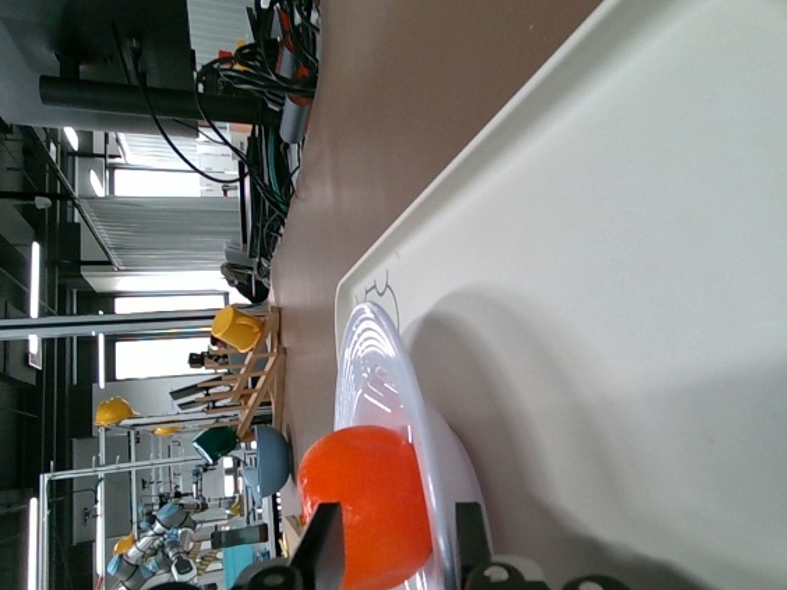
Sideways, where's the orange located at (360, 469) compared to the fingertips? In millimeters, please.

left 17 mm

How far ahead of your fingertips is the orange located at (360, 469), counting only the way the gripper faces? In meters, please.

approx. 0.050 m

